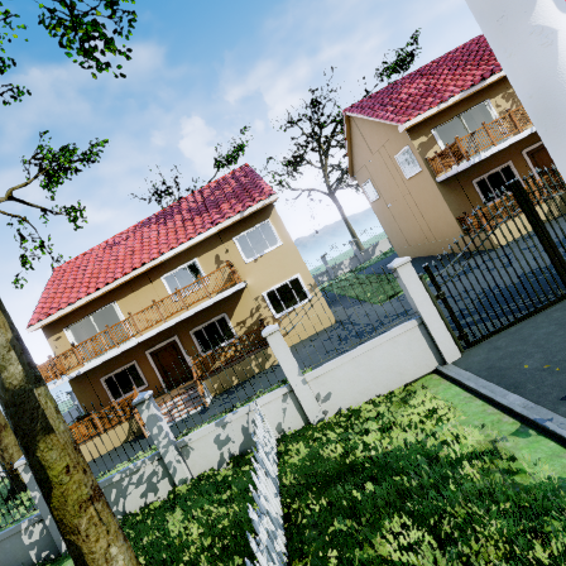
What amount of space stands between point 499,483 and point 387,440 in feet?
7.41

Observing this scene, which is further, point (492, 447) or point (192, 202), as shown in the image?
point (192, 202)

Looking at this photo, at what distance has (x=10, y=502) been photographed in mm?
16348

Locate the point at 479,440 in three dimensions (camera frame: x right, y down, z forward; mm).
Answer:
(2905, 2360, 6538)

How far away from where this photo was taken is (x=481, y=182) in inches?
789

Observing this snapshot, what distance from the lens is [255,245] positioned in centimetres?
1947

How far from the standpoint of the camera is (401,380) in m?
9.57

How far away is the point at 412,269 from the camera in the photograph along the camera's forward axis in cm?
940

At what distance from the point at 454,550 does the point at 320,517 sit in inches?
79.2

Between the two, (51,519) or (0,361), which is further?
(51,519)

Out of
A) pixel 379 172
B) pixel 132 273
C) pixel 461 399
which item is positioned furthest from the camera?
pixel 379 172

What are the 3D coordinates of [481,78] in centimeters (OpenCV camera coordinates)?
(887, -927, 1919)

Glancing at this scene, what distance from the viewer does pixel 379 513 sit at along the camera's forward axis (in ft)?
18.7

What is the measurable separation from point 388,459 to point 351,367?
2.85m

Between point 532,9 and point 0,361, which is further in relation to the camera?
point 0,361

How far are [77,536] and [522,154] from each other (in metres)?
22.3

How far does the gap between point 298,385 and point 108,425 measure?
1211cm

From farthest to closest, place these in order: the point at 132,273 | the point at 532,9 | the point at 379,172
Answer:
the point at 379,172
the point at 132,273
the point at 532,9

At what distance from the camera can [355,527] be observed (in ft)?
18.2

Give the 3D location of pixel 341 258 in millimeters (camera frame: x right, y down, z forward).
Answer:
(8484, -3778, 62291)

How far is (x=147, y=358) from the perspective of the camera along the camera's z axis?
63.2ft

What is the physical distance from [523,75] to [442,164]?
18947 millimetres

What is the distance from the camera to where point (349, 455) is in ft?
24.6
